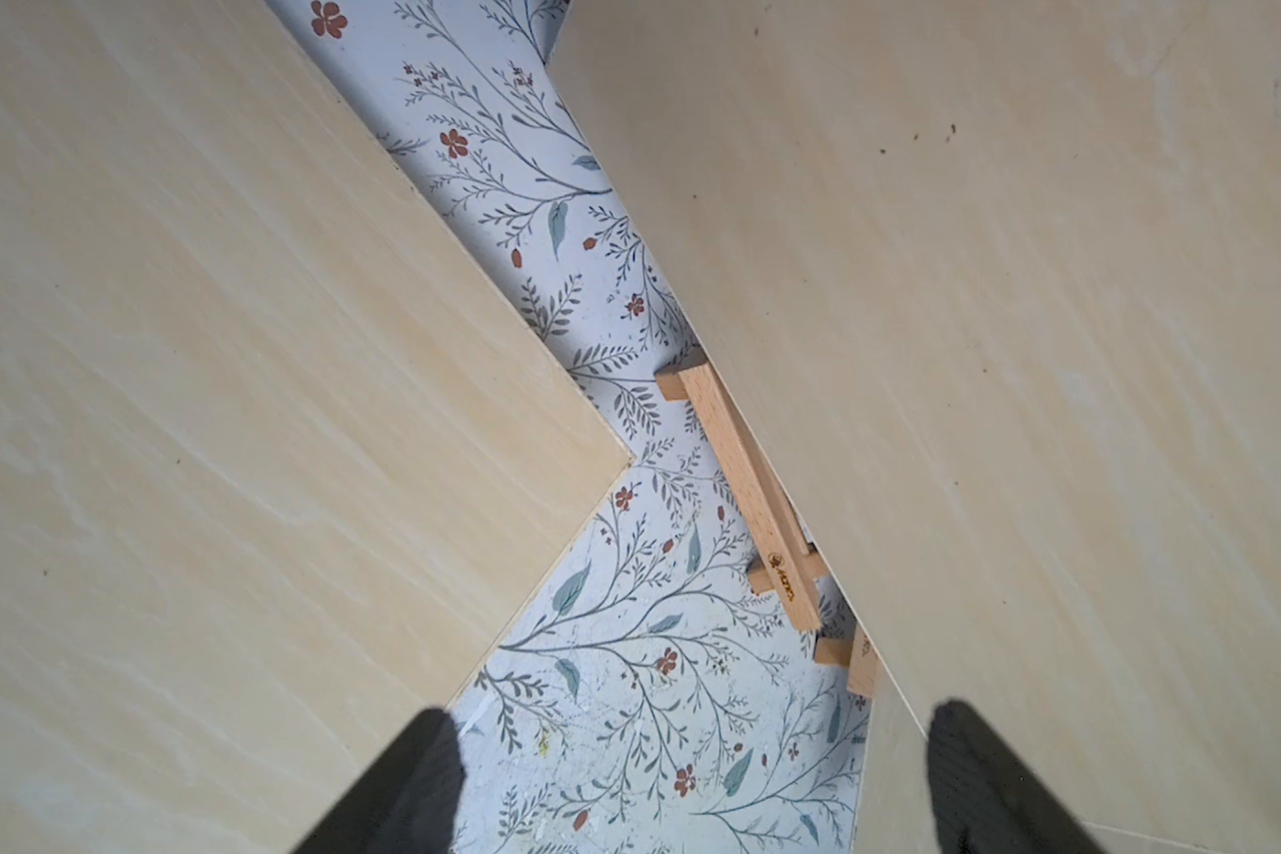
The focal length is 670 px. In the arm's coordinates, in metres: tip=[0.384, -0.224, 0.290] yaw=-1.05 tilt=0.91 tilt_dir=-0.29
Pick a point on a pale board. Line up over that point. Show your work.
Pale board: pixel (1140, 228)
Spot straight below the gripper: (291, 548)
Error right in the image ≈ 0.146 m
Error up in the image ≈ 0.092 m
Image right, in the arm's axes = (cos(yaw), sin(yaw)) = (cos(-1.05), sin(-1.05)) = (0.498, -0.867)
Image up, in the arm's axes = (-sin(yaw), cos(yaw)) = (0.867, 0.498)
Move = error right * image right + error up * image up = 0.146 * (0.498, -0.867) + 0.092 * (0.867, 0.498) = (0.152, -0.081) m
Goal = tip + move = (0.384, -0.224) + (0.152, -0.081) = (0.536, -0.305) m
Length of the move = sqrt(0.152^2 + (-0.081)^2) = 0.172 m
Lined up before moving (within 0.02 m)? 0.172 >= 0.02, so no
